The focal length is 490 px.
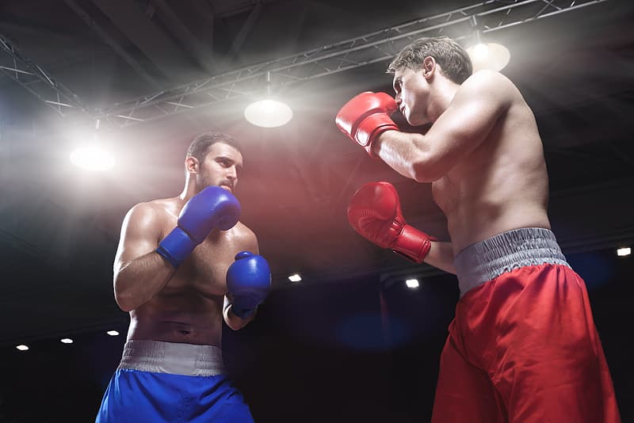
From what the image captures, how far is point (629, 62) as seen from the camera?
372 cm

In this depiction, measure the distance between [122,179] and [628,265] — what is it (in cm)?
559

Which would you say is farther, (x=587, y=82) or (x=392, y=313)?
(x=392, y=313)

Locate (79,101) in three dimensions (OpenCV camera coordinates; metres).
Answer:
(-1.95, -0.90, 4.02)

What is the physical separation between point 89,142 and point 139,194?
4.62ft

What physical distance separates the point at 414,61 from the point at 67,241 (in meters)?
5.85

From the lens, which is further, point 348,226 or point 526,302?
point 348,226

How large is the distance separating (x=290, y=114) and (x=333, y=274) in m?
3.19

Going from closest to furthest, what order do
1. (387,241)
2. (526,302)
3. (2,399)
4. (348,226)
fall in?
(526,302)
(387,241)
(348,226)
(2,399)

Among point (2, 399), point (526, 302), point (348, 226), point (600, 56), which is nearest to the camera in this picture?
point (526, 302)

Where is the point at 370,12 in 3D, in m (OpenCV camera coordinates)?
(0.42, -1.57, 3.85)

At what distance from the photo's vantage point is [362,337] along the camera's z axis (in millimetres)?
6191

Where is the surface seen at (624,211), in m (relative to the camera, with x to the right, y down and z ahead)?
(3.18, 0.00, 5.06)

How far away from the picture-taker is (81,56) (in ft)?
14.3

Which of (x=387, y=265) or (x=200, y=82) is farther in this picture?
(x=387, y=265)

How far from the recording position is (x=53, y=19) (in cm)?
394

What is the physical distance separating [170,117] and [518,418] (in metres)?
3.69

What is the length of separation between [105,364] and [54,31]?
555 centimetres

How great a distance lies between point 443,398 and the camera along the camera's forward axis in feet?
4.35

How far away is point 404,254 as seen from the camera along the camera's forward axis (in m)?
1.90

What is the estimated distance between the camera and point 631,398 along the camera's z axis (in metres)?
5.04

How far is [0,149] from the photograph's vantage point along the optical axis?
14.4 ft

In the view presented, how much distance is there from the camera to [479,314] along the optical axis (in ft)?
4.16
